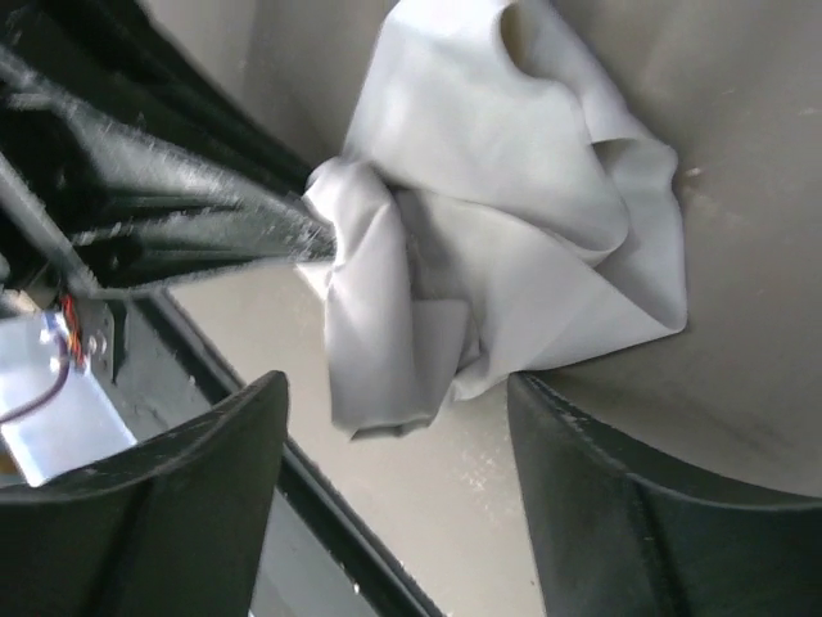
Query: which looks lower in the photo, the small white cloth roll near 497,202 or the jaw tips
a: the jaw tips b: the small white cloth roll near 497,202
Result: a
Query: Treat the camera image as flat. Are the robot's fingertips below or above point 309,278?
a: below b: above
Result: a
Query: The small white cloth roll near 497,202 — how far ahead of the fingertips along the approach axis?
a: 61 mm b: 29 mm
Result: b
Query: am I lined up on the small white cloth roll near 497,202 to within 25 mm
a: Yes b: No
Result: b
